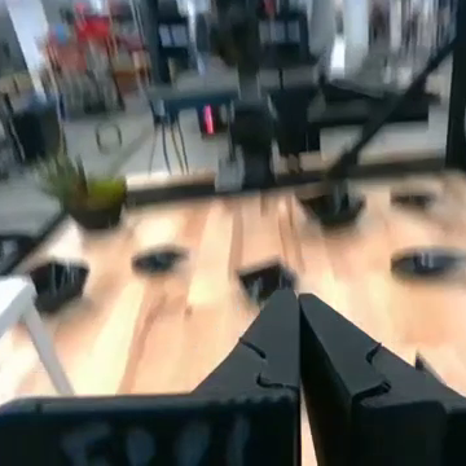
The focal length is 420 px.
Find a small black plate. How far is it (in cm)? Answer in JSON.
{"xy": [154, 260], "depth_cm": 50.2}
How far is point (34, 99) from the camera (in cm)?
362.2
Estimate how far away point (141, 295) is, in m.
0.45
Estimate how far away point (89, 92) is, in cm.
374.1
